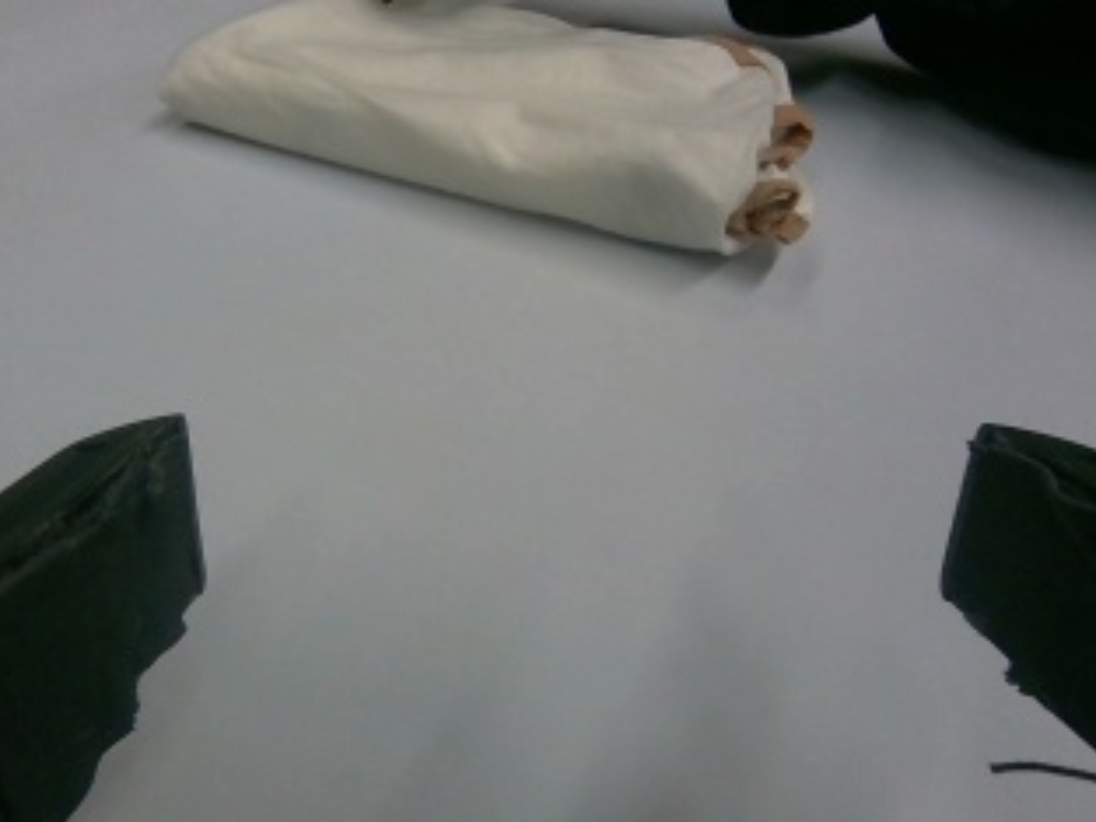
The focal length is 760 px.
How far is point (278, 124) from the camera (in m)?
0.270
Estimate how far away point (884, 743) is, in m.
0.137
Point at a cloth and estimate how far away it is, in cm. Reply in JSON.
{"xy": [495, 113], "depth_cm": 24.6}
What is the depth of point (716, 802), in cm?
12.9
